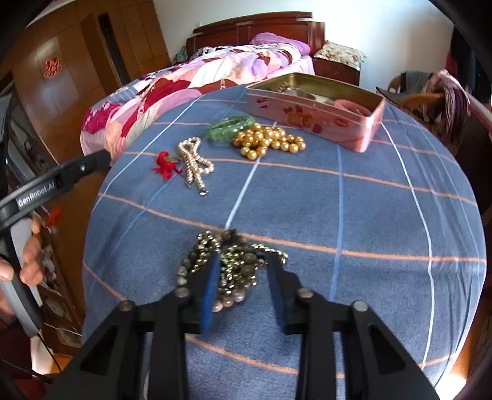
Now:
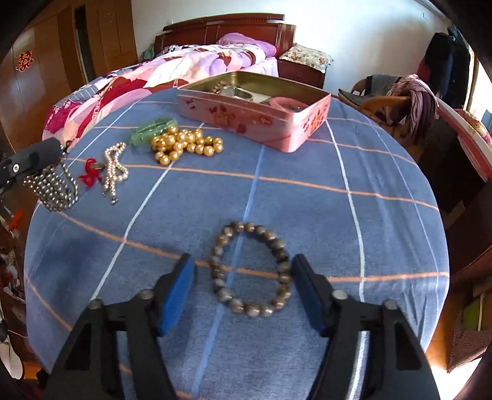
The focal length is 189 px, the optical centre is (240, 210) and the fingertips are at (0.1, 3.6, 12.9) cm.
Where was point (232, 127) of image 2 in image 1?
[307, 127]
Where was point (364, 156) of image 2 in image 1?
[418, 157]
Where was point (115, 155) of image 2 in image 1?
[192, 149]
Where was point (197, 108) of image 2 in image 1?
[270, 108]
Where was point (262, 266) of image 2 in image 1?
[361, 247]
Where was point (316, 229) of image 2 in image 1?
[394, 218]
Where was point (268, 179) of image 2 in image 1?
[351, 176]
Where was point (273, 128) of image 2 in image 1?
[348, 130]
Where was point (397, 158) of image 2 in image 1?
[443, 159]
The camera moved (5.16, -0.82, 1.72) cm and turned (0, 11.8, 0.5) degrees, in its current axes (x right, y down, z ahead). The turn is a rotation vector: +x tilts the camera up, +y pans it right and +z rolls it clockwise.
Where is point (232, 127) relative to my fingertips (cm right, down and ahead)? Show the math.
Match in image 1: (307, 127)
Lens distortion: too large to triangulate
Estimated depth ≈ 22.0 cm
Right of the camera ≈ -1.0 cm
Down from the camera ≈ -10.4 cm
From the fingertips = (right, down, depth) − fingertips = (-1.0, -10.4, 22.0) − (0.1, 3.6, 12.9) = (-1.1, -14.0, 9.1) cm
Between the fingers? no
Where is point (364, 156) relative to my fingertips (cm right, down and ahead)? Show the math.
Match in image 1: (418, 157)
Lens distortion: too large to triangulate
Estimated depth ≈ 19.7 cm
Right of the camera ≈ 16.0 cm
Down from the camera ≈ -6.9 cm
From the fingertips = (right, down, depth) − fingertips = (16.0, -6.9, 19.7) − (0.1, 3.6, 12.9) = (15.9, -10.5, 6.8) cm
Between the fingers? no
